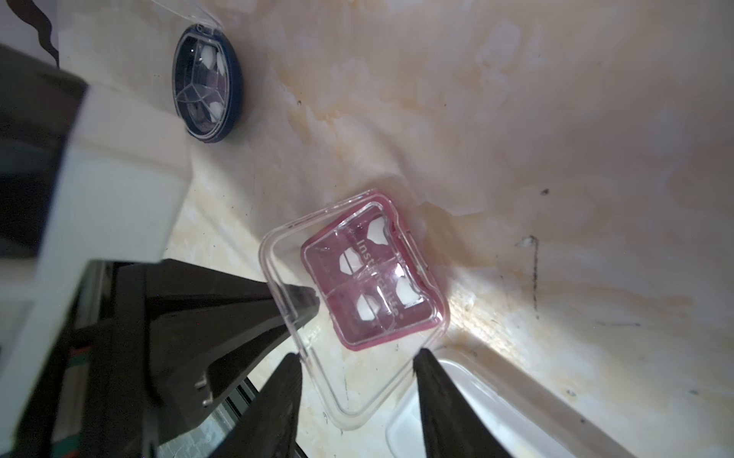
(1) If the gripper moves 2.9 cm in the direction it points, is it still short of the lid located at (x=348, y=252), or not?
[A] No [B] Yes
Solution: [B] Yes
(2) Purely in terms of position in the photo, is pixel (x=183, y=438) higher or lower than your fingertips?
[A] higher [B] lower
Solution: [B] lower
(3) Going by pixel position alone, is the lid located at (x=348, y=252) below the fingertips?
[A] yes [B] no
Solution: [B] no
